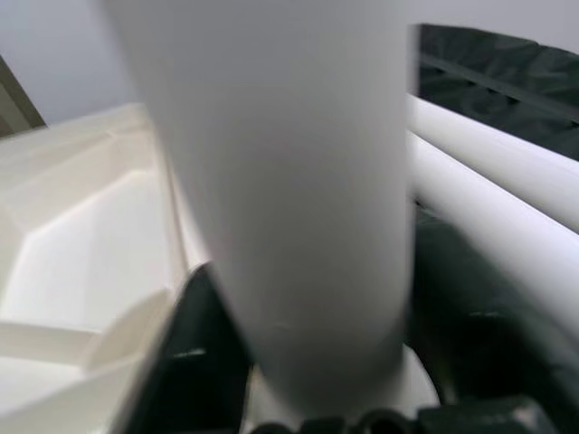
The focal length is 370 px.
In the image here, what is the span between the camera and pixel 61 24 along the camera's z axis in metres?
0.344

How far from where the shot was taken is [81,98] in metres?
0.375

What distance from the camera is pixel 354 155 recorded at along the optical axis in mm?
57

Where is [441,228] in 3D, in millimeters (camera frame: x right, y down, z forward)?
(28, 3, 66)

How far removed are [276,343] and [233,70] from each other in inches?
1.70

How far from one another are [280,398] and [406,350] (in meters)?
0.027

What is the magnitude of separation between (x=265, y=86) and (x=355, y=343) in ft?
0.139

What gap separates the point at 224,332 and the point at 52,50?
40.5 centimetres

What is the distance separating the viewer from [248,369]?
2.62 inches

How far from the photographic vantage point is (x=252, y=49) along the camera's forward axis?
0.159 ft

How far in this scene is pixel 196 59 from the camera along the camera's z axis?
0.050 metres

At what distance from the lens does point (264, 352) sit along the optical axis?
0.212 ft

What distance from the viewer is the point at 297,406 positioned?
0.072 m

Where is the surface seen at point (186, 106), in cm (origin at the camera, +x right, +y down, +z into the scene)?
(-1.5, -1.6, 5.4)

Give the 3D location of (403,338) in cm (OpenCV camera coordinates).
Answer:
(2.1, 2.3, 6.6)

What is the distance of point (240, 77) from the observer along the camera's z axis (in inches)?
1.98
